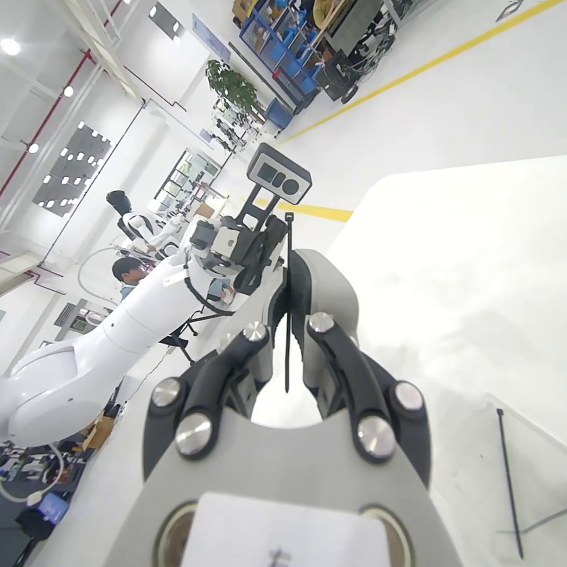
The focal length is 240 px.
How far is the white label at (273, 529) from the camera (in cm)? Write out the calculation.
Physical size ≈ 3.6 cm
Edges: (191, 529), (384, 529)
Size in the image = 384 - 191 = 193 px
Depth = focal length × physical size / size in the image = 240 × 3.6 / 193 = 4.5 cm
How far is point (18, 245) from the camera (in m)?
5.511
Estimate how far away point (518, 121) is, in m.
1.128
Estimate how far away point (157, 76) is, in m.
5.395
